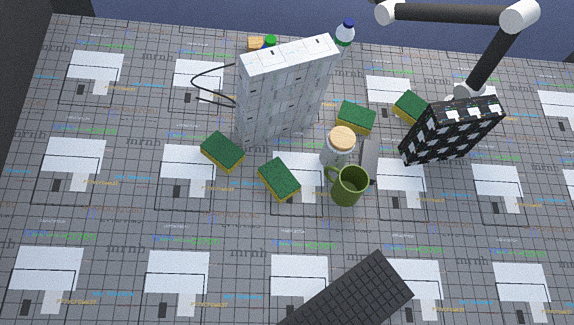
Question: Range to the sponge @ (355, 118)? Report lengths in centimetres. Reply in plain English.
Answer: That's 118.1 cm.

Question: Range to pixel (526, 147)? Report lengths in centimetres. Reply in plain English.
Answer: That's 126.3 cm.

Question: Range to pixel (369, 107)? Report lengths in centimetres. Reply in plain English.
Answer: That's 125.1 cm.

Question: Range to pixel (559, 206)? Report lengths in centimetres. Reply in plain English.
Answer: That's 118.9 cm.

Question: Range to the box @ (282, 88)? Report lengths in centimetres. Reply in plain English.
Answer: That's 96.4 cm.

